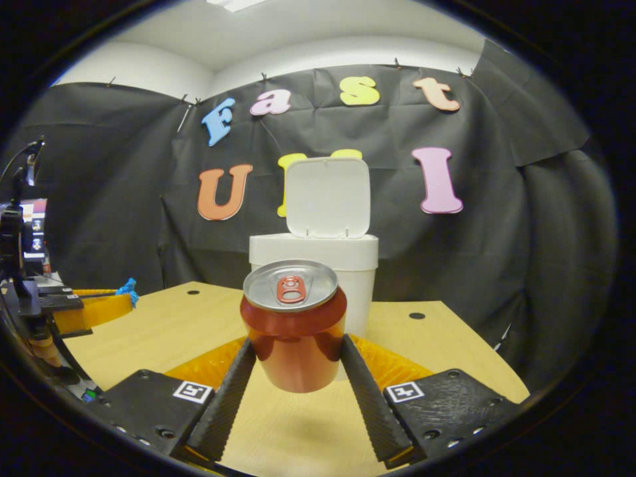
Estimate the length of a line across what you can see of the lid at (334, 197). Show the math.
Real size ≈ 19.1 cm
Edge pixels: (285, 197), (370, 197)
Size in the image = 370 - 285 = 85 px
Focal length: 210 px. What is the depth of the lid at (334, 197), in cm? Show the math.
Distance = focal length · real size / size in the image = 210 · 19.1 / 85 = 47.2 cm
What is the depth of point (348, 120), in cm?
75.2
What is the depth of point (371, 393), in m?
0.070
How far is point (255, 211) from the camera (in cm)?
87.0
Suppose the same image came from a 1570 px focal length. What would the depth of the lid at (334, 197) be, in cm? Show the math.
Distance = focal length · real size / size in the image = 1570 · 19.1 / 85 = 352.8 cm
